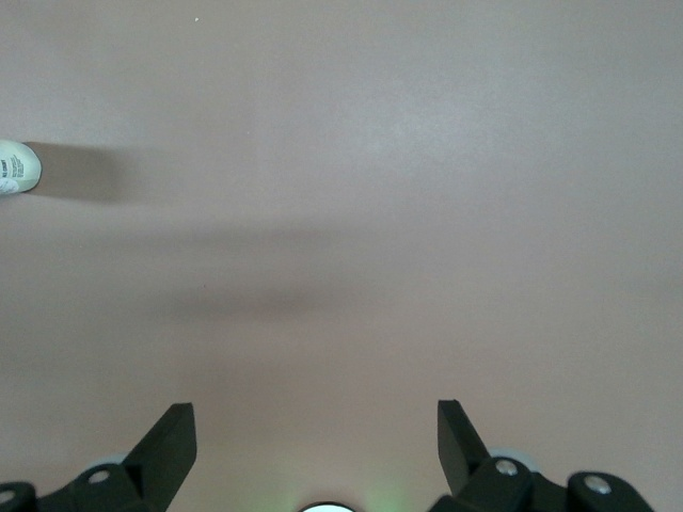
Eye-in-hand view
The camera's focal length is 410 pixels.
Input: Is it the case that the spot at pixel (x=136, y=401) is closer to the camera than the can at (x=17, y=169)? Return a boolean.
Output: False
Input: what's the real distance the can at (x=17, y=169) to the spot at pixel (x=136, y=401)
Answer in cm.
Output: 39 cm
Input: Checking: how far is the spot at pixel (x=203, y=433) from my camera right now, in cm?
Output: 68 cm
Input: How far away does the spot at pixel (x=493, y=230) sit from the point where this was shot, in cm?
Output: 60 cm
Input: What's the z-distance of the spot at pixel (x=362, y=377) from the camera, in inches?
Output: 26 in
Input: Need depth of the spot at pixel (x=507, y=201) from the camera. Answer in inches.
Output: 23 in
